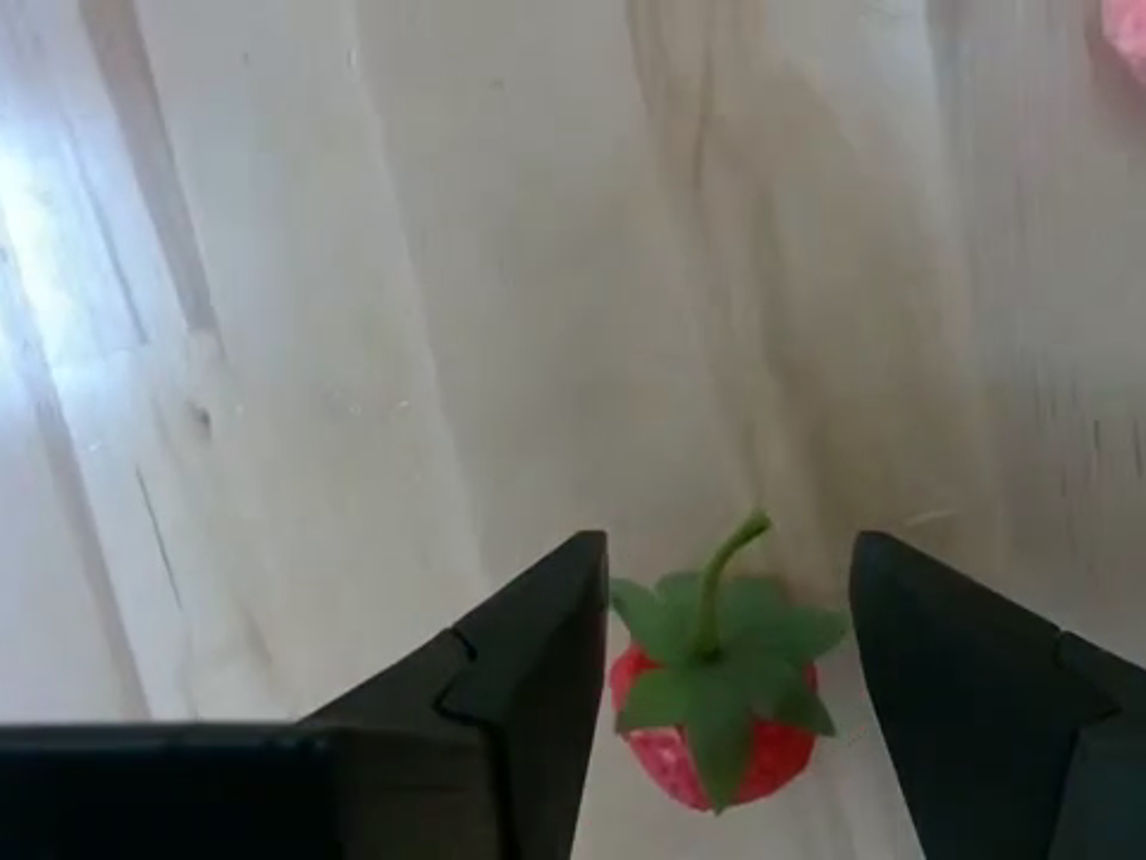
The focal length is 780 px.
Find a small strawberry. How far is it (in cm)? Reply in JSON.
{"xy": [724, 717], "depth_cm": 11.6}
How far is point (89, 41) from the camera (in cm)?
14.3
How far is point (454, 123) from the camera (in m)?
0.130
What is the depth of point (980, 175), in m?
0.114
